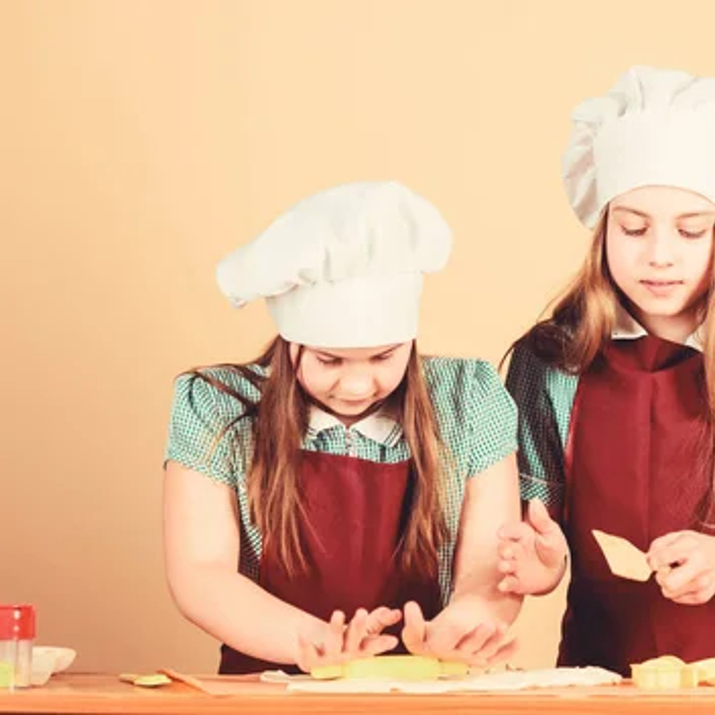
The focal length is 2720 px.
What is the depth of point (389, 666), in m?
2.773
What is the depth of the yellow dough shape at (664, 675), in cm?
271.6
